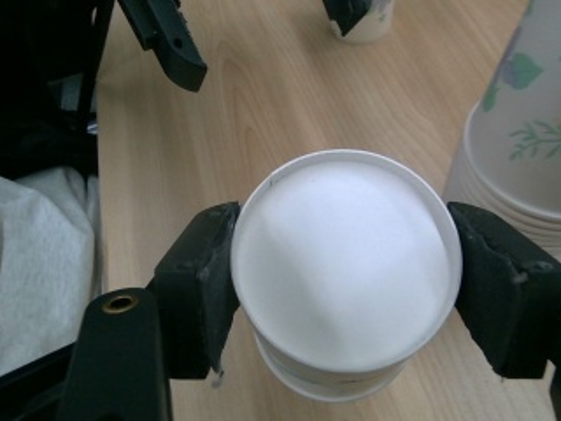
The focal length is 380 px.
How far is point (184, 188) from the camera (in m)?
0.290
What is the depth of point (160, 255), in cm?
26.6
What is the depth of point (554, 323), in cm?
7.0
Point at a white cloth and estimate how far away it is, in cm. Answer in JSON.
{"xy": [21, 223], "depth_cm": 26.2}
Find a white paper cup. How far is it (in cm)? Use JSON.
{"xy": [346, 265], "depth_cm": 8.3}
